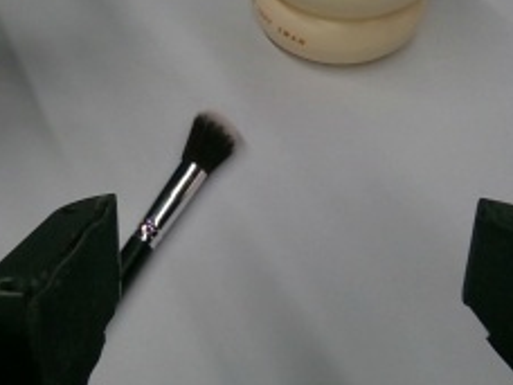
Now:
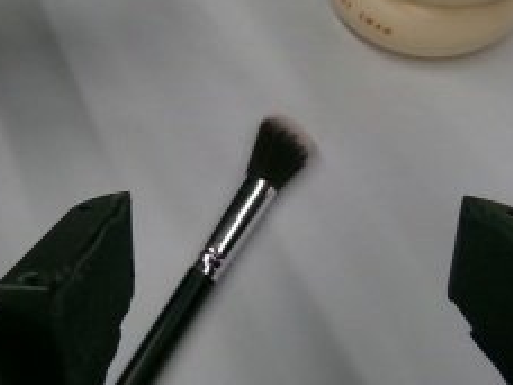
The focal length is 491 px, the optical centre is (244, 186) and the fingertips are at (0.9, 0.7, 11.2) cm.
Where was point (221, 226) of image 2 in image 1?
[158, 202]
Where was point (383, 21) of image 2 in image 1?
[297, 33]
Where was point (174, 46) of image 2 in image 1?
[121, 59]
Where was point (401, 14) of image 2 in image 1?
[313, 27]
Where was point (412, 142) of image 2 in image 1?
[327, 134]
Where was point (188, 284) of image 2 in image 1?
[127, 251]
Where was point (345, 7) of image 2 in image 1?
[266, 24]
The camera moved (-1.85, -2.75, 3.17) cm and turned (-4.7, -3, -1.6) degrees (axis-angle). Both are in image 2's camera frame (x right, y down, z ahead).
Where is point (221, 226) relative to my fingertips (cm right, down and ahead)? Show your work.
Match in image 1: (158, 202)
Lens distortion: small
Corrected for the turn = (158, 202) rotated by (4.7, 3, 1.6) degrees = (184, 160)
Disparity in y = 160 - 226 = -66 px
Pixels from centre = 160 - 186 = -26 px
Depth = (focal length * move down - pixels from centre * move ahead) / disparity = (491 * (-2.75) - (-26) * 3.17) / (-66) = (-1350.25 - (-82.42)) / (-66) = -1267.83 / (-66) = 19.2 cm
Right of the camera = (x - centre x) * depth / focal length = (221 - 244) * 19.2 / 491 = -0.9 cm
Down from the camera = (y - centre y) * depth / focal length = (226 - 186) * 19.2 / 491 = 1.6 cm
From the fingertips = (right, down, depth) - fingertips = (-0.9, 1.6, 19.2) - (0.9, 0.7, 11.2) = (-1.8, 0.9, 8.0) cm
If I closed now, would that point be between the fingertips? no
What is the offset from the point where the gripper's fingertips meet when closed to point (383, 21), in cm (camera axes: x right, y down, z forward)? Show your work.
Match in image 1: (297, 33)
Lens distortion: small
Corrected for the turn = (297, 33) rotated by (4.7, 3, 1.6) degrees = (330, -12)
Disparity in x = 330 - 383 = -53 px
Pixels from centre = 330 - 244 = 86 px
Depth = (focal length * move right - pixels from centre * move ahead) / disparity = (491 * (-1.85) - 86 * 3.17) / (-53) = (-908.35 - 272.62) / (-53) = -1180.97 / (-53) = 22.3 cm
Right of the camera = (x - centre x) * depth / focal length = (383 - 244) * 22.3 / 491 = 6.3 cm
Down from the camera = (y - centre y) * depth / focal length = (21 - 186) * 22.3 / 491 = -7.5 cm
From the fingertips = (right, down, depth) - fingertips = (6.3, -7.5, 22.3) - (0.9, 0.7, 11.2) = (5.4, -8.2, 11.1) cm
If I closed now, would that point be between the fingertips? no
